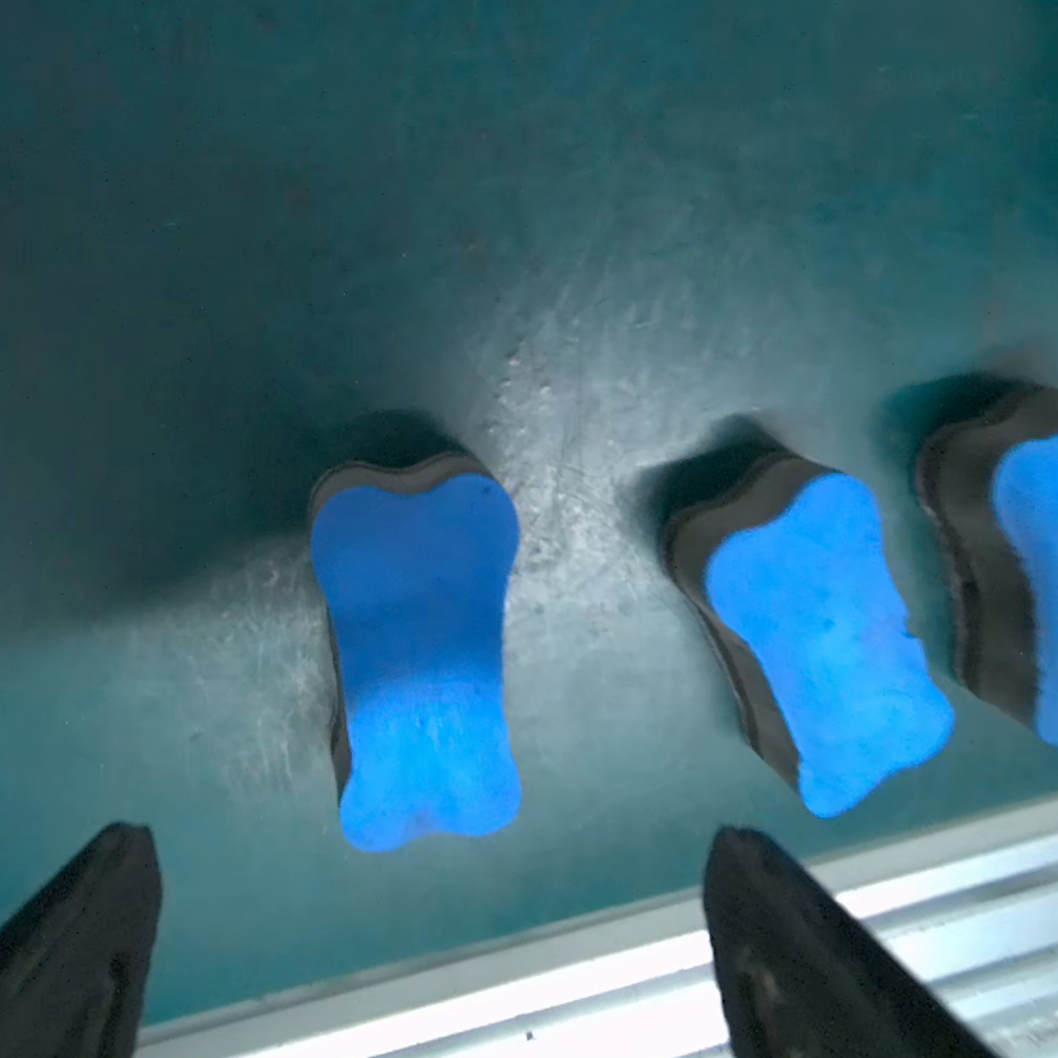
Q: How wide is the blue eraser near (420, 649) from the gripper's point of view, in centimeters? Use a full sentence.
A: To fit around the blue eraser near (420, 649), the fingers should spread 3.2cm.
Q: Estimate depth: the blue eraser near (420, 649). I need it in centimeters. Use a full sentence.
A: The range from the camera to the blue eraser near (420, 649) is 12.9cm.
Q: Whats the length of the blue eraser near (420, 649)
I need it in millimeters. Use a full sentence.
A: The estimate for the length of the blue eraser near (420, 649) is 69mm.
